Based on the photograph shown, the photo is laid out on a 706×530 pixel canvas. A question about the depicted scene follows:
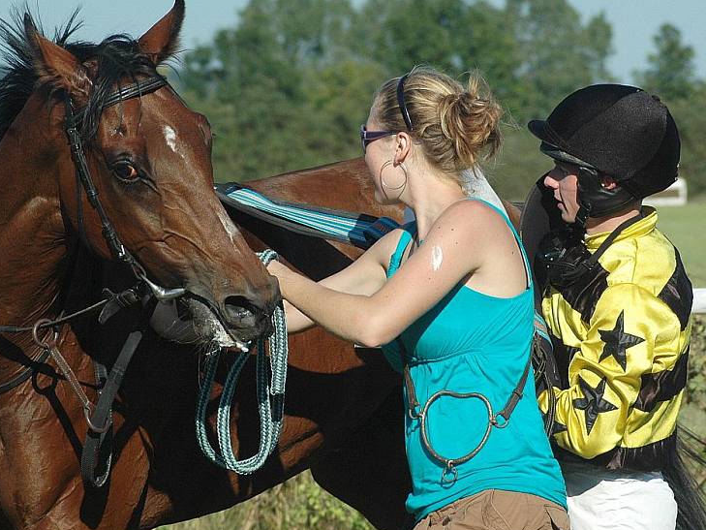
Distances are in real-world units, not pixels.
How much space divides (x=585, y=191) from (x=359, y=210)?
2280mm

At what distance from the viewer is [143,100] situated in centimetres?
535

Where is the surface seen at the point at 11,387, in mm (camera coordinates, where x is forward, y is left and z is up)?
(5811, 960, -343)

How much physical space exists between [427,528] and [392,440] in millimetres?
3012

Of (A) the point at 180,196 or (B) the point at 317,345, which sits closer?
(A) the point at 180,196

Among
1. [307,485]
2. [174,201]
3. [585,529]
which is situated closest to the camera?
[174,201]

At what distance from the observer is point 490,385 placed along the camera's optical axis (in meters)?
5.24

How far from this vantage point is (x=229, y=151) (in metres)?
71.7

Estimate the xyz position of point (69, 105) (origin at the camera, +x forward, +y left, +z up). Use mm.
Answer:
(5390, 739, 416)

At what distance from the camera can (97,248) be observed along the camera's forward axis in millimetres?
5418

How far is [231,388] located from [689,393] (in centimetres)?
468

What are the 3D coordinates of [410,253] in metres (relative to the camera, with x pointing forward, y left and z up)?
(5.73, -0.16, 0.03)

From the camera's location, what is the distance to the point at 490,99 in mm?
5508

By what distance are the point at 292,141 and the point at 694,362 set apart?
216ft

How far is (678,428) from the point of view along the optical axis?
8.61m

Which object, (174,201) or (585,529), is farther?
(585,529)

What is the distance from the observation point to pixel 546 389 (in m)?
6.03

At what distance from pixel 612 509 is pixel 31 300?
71.8 inches

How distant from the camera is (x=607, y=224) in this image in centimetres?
620

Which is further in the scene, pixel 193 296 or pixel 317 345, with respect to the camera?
pixel 317 345

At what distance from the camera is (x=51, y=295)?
19.2ft

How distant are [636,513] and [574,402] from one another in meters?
0.49

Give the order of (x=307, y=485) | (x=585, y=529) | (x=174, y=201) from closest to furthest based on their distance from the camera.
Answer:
(x=174, y=201) < (x=585, y=529) < (x=307, y=485)
